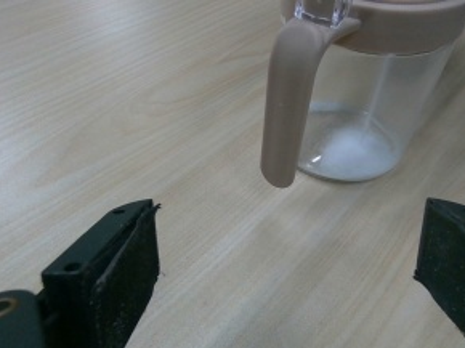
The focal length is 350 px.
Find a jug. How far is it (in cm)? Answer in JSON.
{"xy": [377, 42], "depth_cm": 12.8}
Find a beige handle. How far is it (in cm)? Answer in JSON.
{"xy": [305, 39], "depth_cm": 11.6}
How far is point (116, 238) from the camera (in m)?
0.08
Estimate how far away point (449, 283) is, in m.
0.08
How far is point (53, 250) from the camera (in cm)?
16.1
